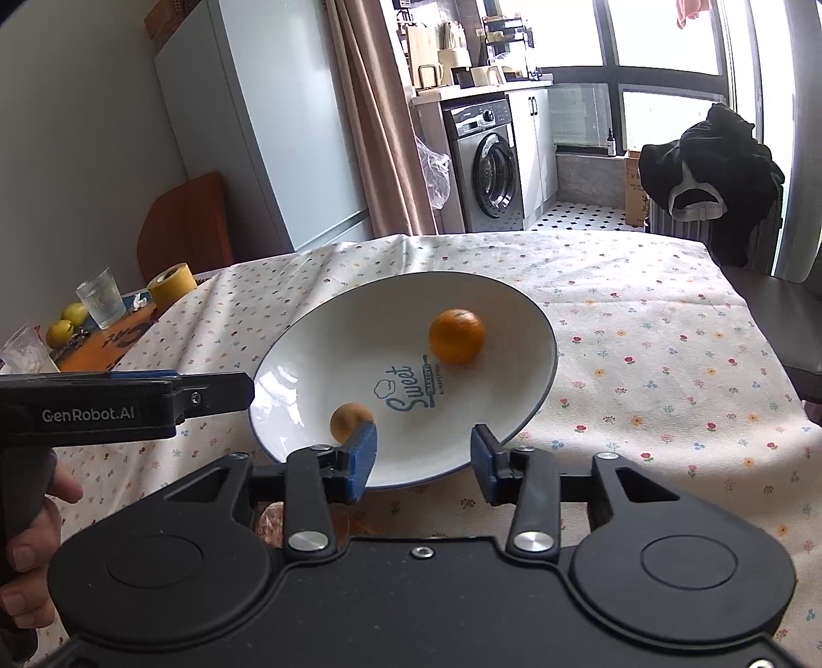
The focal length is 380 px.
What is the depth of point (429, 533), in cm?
18.1
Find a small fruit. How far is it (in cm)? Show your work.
Location: (458, 332)
Edge pixels: (436, 356), (477, 316)
Apparent span = sqrt((477 - 436)**2 + (356 - 316)**2) = 57 px
True span ~ 4.0 cm
Depth = focal length * true span / apparent span = 380 * 4.0 / 57 = 26.7 cm
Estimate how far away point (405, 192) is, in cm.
124.4
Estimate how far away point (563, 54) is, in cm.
198.0
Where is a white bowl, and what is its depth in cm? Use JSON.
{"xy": [360, 346], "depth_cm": 30.8}
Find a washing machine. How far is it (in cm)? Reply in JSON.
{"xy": [481, 133], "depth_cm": 159.2}
